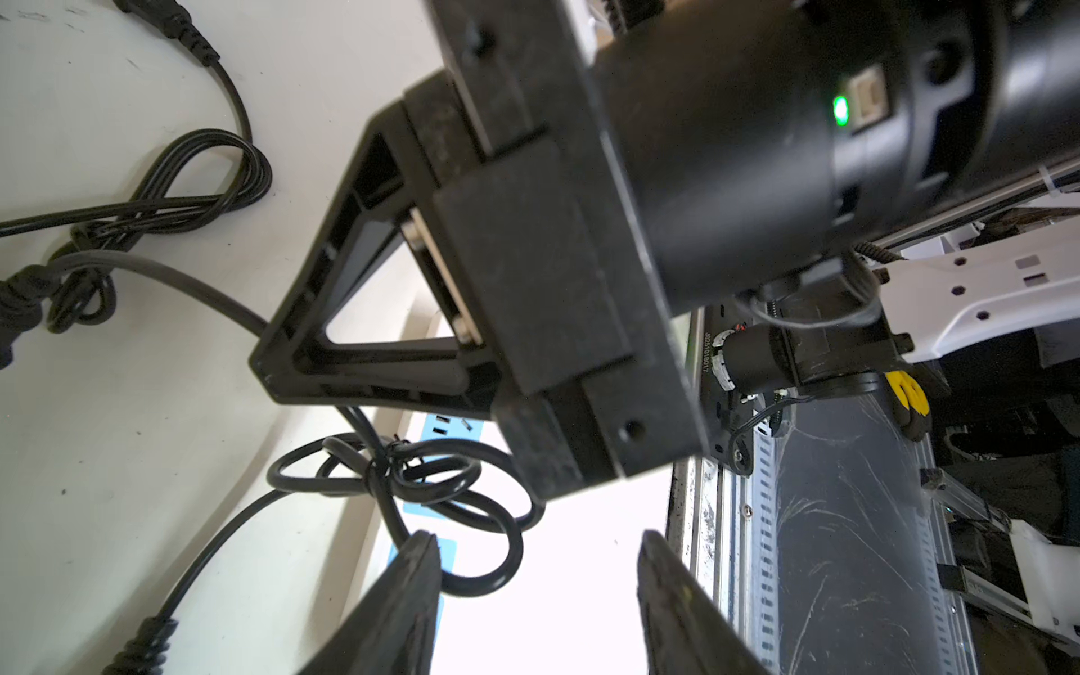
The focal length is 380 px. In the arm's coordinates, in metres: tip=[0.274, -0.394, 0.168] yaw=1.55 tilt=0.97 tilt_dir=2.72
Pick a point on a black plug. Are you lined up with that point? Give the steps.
Black plug: pixel (178, 29)
Going straight down, the gripper lands at: (409, 524)
Error right in the picture ≈ -0.164 m
Error up in the picture ≈ 0.243 m
Picture right, in the arm's axes = (cos(yaw), sin(yaw)) = (cos(1.55), sin(1.55)) = (0.021, 1.000)
Picture up, in the arm's axes = (-sin(yaw), cos(yaw)) = (-1.000, 0.021)
Move = error right × picture right + error up × picture up = -0.164 × (0.021, 1.000) + 0.243 × (-1.000, 0.021) = (-0.246, -0.159) m
New position = tip + move = (0.274, -0.394) + (-0.246, -0.159) = (0.028, -0.553) m
Distance to move = √((-0.246)² + (-0.159)²) = 0.293 m
Lined up (within 0.02 m)? 0.293 ≥ 0.02, so no
